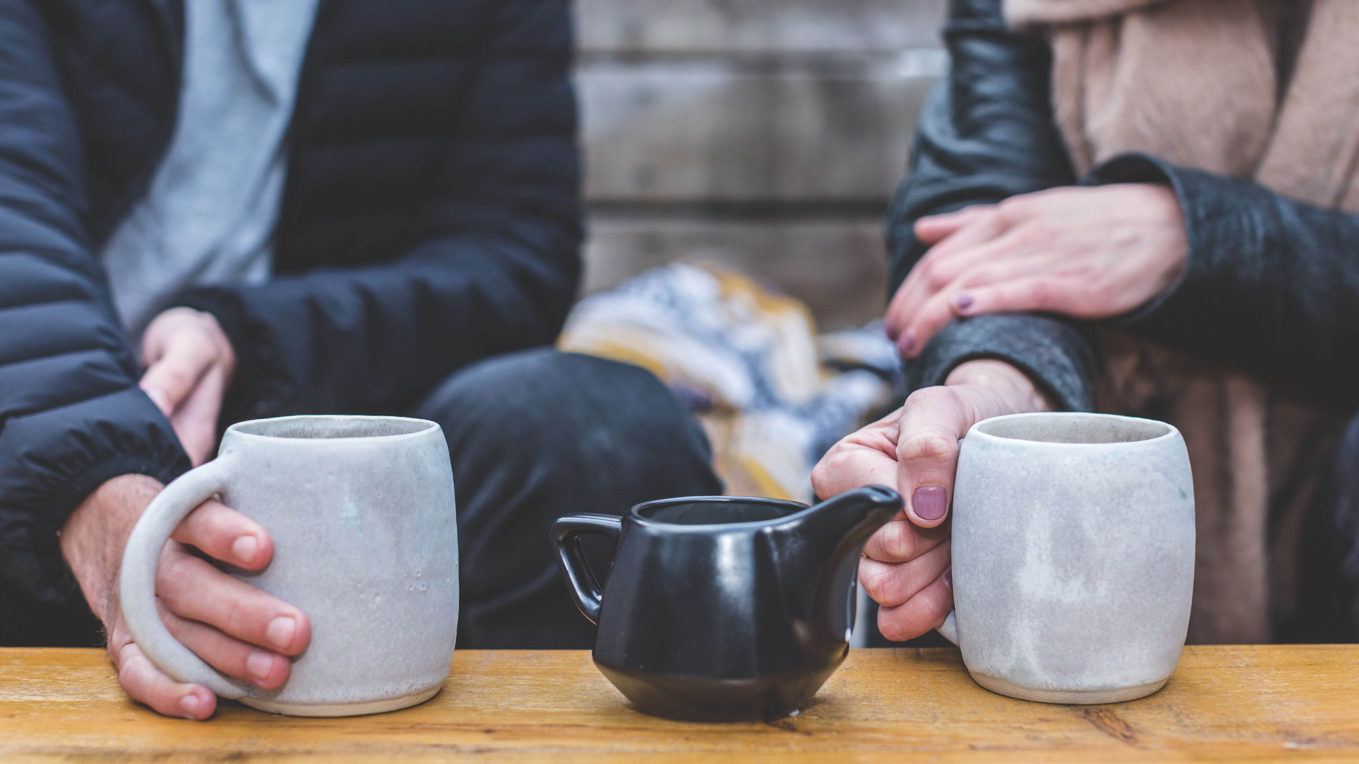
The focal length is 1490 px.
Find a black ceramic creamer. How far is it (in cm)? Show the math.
Pixel: (723, 598)
Edges: (593, 620), (854, 576)
Span in the image = sqrt((854 - 593)^2 + (620 - 576)^2) = 265 px
Real span ≈ 9.9 cm
Depth = focal length * real span / span in the image = 1490 * 9.9 / 265 = 55.7 cm
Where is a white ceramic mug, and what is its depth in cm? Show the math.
Pixel: (326, 558)
Edges: (141, 517), (457, 590)
Span in the image = sqrt((457 - 141)^2 + (590 - 517)^2) = 324 px
Real span ≈ 12.5 cm
Depth = focal length * real span / span in the image = 1490 * 12.5 / 324 = 57.5 cm
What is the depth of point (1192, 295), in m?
0.829
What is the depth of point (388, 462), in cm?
57.3
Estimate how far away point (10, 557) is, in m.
0.706
